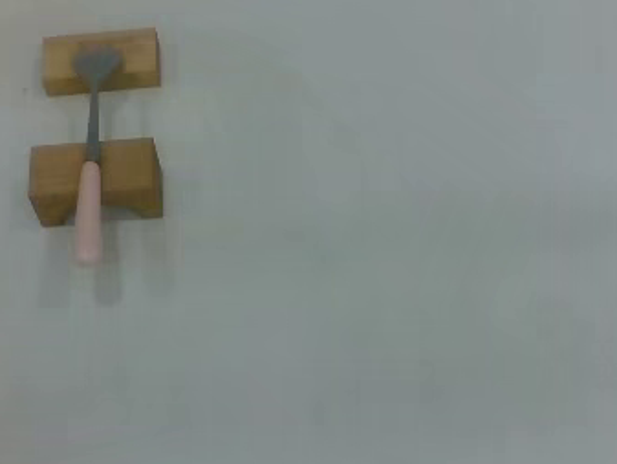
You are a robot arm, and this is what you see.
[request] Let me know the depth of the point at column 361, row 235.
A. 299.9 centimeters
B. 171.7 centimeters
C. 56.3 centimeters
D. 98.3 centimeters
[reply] C. 56.3 centimeters
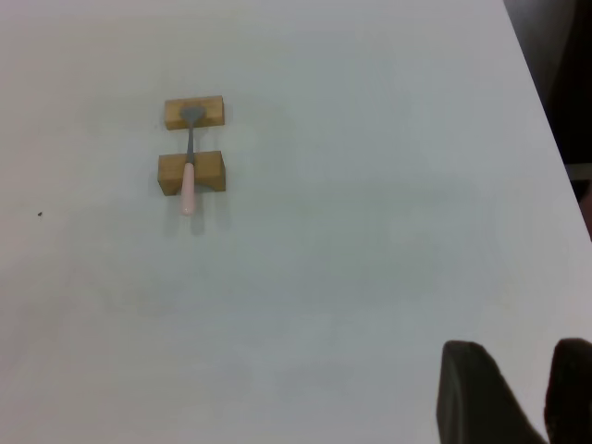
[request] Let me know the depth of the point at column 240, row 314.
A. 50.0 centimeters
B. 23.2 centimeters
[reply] A. 50.0 centimeters
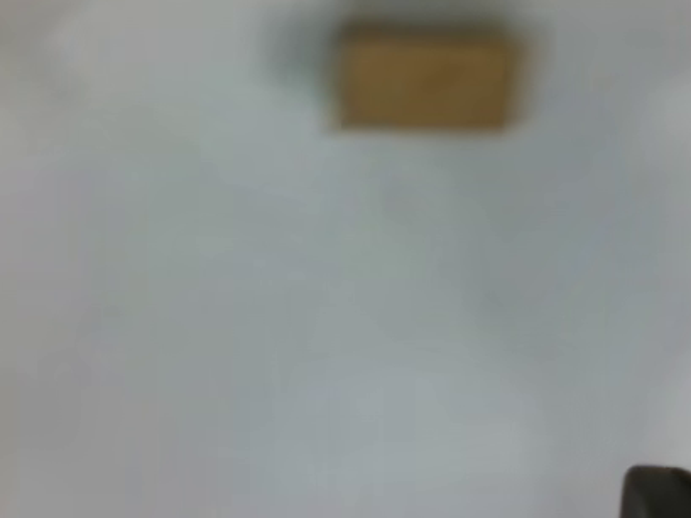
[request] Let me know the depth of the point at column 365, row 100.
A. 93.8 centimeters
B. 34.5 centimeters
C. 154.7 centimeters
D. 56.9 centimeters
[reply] B. 34.5 centimeters
